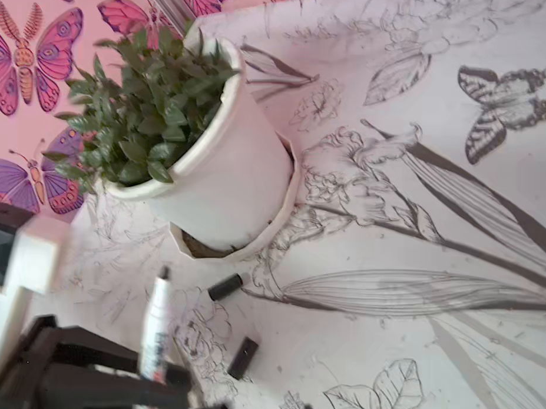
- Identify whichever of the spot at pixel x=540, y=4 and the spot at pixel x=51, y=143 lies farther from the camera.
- The spot at pixel x=51, y=143
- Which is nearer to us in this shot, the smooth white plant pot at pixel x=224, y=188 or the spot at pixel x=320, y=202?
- The smooth white plant pot at pixel x=224, y=188
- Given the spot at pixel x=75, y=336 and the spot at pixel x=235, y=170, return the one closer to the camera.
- The spot at pixel x=75, y=336
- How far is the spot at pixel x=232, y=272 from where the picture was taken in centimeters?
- Approx. 41.5 cm
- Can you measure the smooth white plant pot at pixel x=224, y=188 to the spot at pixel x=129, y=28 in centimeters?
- Approx. 51.9 cm
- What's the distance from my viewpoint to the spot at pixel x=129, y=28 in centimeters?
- Approx. 71.2 cm
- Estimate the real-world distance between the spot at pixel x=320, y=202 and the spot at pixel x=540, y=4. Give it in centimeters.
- Approx. 22.8 cm
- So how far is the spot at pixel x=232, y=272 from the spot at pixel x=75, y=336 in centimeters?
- Approx. 21.4 cm
